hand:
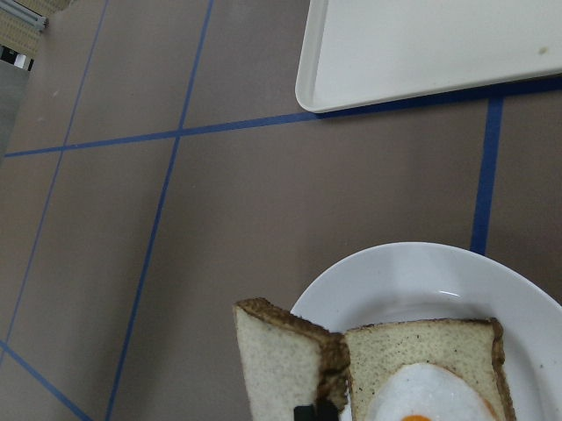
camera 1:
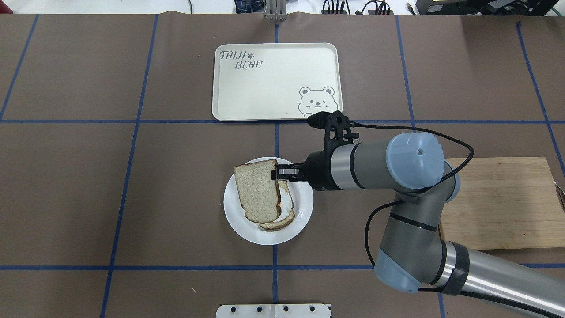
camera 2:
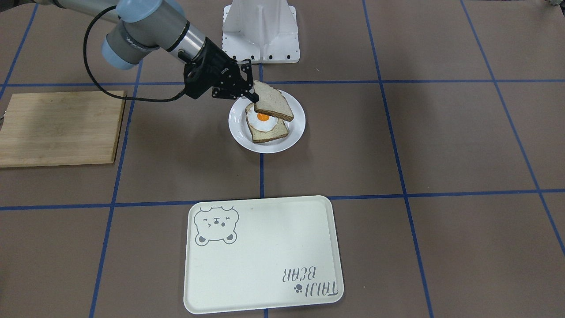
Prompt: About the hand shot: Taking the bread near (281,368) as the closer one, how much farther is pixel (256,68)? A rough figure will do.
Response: It's 0.33 m deeper.

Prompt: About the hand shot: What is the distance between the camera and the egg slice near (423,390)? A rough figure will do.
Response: I'd estimate 0.25 m.

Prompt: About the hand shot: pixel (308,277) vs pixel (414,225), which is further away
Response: Pixel (308,277), by depth.

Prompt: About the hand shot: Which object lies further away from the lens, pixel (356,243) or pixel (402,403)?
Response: That's pixel (356,243).

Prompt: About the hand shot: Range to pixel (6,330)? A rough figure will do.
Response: 0.79 m.

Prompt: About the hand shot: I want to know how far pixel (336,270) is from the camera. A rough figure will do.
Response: Close to 0.31 m.

